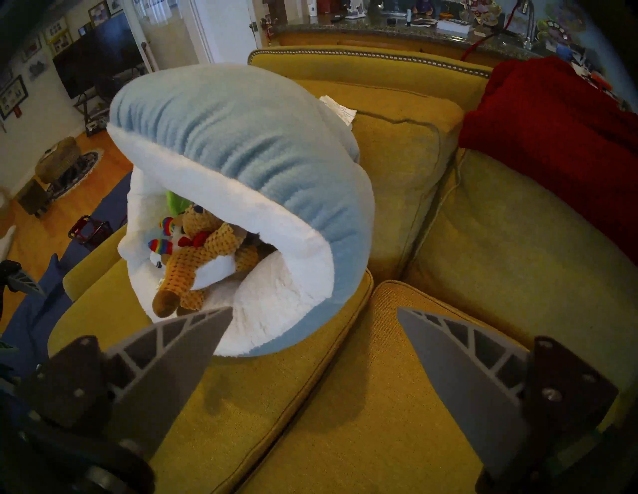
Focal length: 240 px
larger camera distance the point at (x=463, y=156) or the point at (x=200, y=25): The point at (x=200, y=25)
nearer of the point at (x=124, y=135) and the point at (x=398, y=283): The point at (x=124, y=135)
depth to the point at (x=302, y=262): 7.7in
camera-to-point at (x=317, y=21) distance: 44.7in
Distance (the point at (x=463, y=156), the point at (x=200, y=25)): 129.1in
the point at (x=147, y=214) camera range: 17.1in
